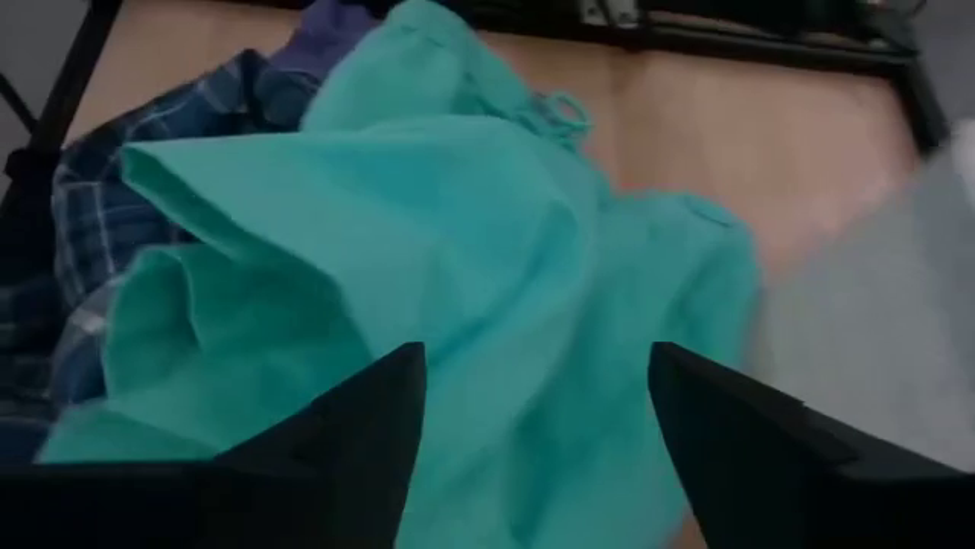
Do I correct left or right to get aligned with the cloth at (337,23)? left
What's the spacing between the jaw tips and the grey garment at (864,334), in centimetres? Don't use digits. nineteen centimetres
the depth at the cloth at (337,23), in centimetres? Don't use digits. forty-one centimetres
